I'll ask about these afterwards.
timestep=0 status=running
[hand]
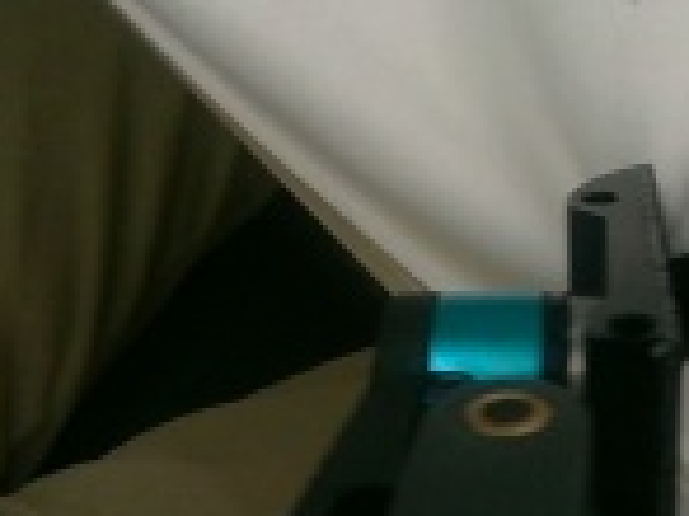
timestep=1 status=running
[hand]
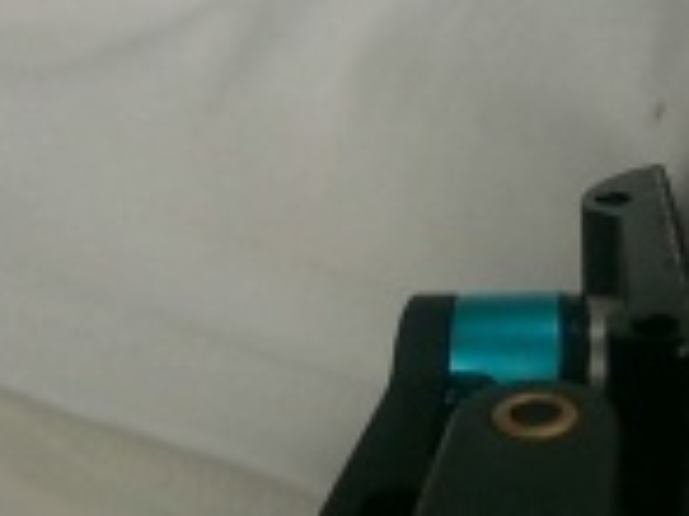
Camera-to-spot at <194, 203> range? 16.8 centimeters
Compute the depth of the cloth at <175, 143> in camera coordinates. 17.6 centimeters
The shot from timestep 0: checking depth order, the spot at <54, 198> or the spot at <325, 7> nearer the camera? the spot at <325, 7>
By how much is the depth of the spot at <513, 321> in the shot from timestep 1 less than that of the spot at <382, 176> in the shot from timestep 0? 7.2 centimeters
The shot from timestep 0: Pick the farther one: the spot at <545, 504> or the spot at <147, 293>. the spot at <147, 293>
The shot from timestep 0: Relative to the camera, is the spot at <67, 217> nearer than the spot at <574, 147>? no
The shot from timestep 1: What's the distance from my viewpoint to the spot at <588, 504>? 6.0 centimeters
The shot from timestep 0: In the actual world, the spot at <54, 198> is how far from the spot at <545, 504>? 32.7 centimeters
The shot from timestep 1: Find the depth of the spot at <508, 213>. 14.9 centimeters
